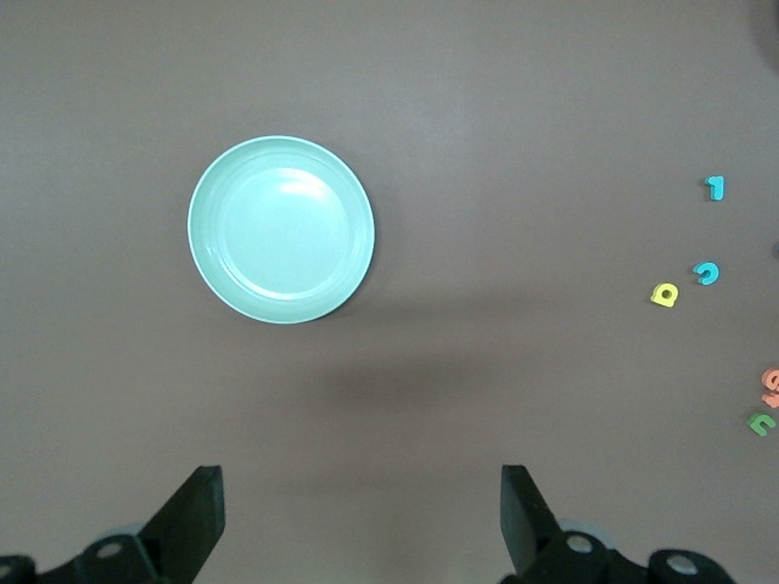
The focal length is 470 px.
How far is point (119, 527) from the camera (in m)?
0.592
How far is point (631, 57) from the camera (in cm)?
48.7
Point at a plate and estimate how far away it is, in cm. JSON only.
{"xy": [280, 224], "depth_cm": 51.5}
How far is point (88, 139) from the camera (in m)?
0.505
